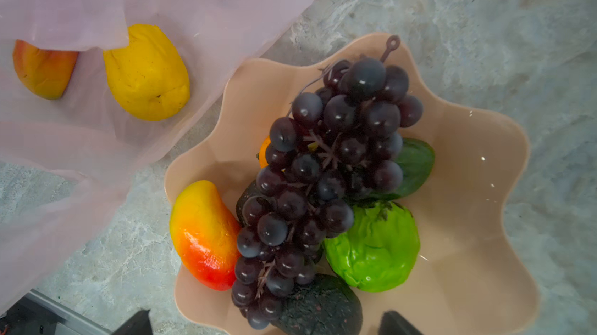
Q1. If the yellow fruit at <148, 81> were dragged vertically to the bottom of the photo, would the bottom-right quarter contain it?
A1. No

Q2. Which way, left or right, is the wrong direction to pan the camera to centre the yellow fruit at <148, 81>?
A2. Right

